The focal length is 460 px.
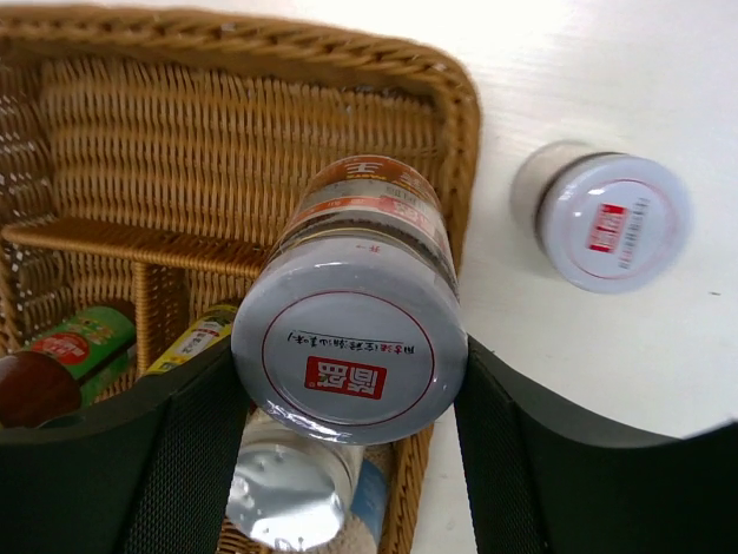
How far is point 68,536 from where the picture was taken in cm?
6.0

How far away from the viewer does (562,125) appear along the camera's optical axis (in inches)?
10.81

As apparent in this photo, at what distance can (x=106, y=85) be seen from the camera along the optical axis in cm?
29.4

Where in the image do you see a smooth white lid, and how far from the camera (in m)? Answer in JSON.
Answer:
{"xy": [349, 290], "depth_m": 0.108}

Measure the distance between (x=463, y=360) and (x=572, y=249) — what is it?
11.5cm

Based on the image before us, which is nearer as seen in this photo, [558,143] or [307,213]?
[307,213]

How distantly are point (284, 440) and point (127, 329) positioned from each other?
0.648ft

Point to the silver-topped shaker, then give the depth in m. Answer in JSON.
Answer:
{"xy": [289, 490], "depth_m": 0.189}

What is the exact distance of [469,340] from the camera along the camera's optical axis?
12.8 cm

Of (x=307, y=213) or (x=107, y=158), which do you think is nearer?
(x=307, y=213)

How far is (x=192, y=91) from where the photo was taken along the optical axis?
0.948 feet

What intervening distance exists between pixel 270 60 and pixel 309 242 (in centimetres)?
16.5

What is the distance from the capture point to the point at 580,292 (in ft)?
1.005

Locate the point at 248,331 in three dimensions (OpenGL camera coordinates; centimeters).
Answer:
(-3.1, -1.4, -11.7)

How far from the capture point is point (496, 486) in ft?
0.301

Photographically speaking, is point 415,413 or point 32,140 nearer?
point 415,413

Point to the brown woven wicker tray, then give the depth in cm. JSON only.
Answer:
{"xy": [461, 125], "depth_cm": 22.7}

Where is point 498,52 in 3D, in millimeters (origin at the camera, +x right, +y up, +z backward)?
(74, 130, -266)

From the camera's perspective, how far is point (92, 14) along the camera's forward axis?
0.756 feet

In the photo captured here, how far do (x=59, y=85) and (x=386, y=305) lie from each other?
12.03 inches
